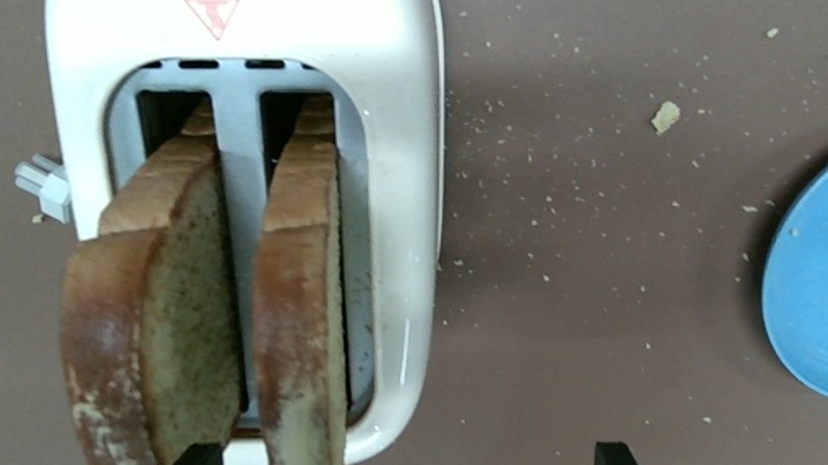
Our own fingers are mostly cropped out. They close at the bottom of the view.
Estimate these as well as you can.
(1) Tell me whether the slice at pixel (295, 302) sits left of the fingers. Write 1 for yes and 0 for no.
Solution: 1
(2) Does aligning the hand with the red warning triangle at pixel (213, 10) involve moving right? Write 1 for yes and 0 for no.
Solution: 0
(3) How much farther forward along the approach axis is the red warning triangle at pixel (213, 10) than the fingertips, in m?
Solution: 0.044
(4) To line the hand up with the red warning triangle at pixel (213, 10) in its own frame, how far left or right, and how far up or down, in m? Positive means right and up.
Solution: (-0.065, 0.125)
